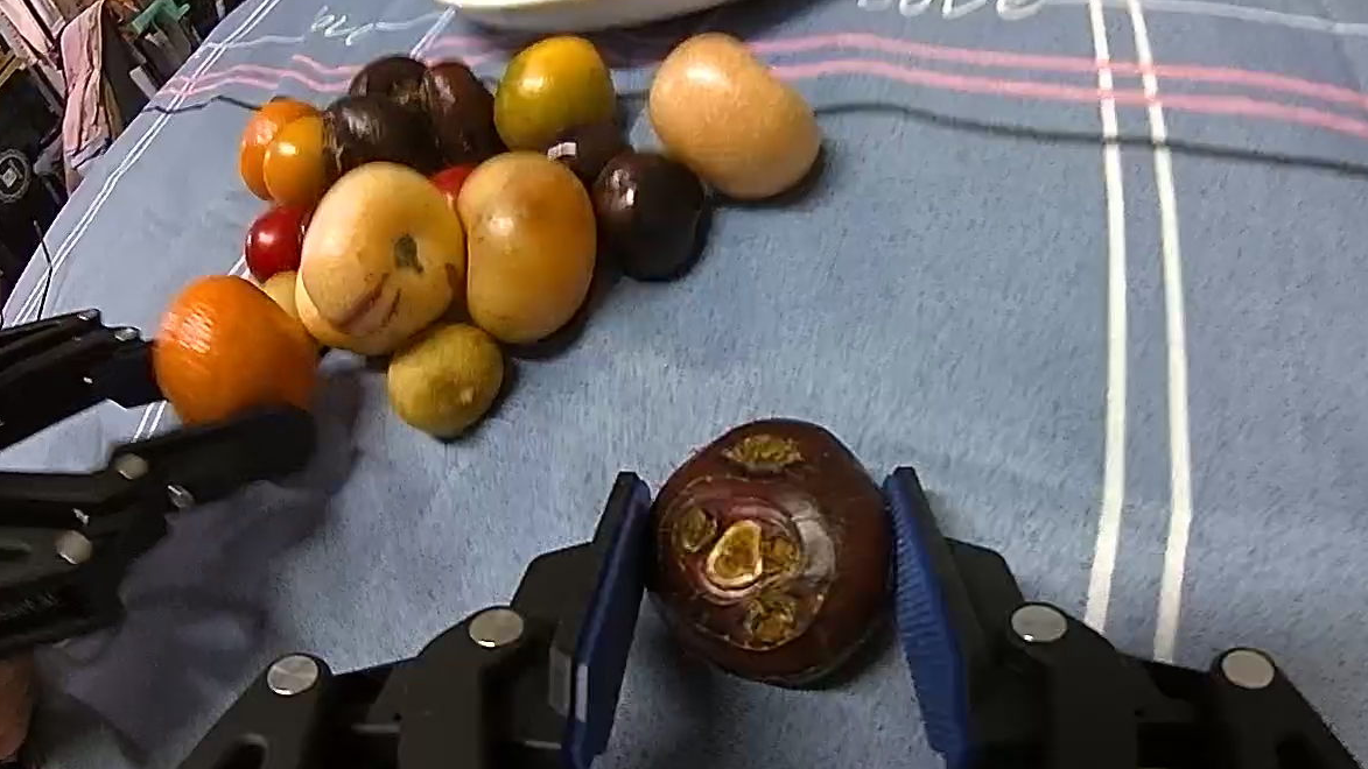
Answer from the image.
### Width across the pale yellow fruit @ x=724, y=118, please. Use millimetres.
30 mm.

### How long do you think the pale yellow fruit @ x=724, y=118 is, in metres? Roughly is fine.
0.05 m.

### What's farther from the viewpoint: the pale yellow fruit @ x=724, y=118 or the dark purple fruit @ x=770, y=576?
The pale yellow fruit.

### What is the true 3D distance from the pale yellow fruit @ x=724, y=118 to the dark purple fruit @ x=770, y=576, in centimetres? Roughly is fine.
11 cm.

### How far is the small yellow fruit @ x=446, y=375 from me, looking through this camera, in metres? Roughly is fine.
0.15 m.

